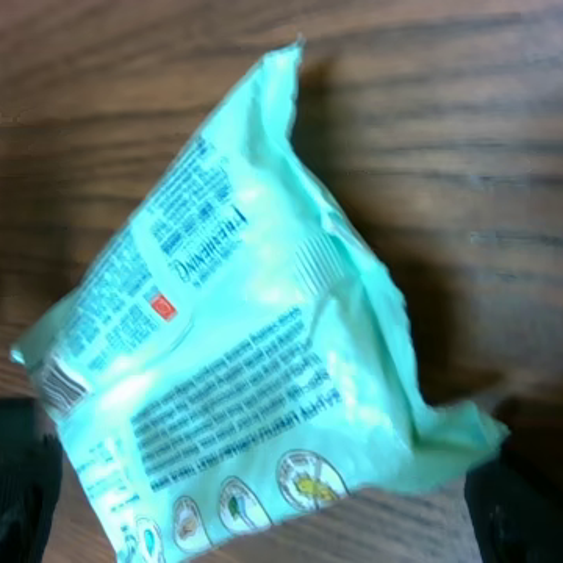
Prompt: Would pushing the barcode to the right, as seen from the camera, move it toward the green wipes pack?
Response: yes

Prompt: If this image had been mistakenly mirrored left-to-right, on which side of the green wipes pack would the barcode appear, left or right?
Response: right

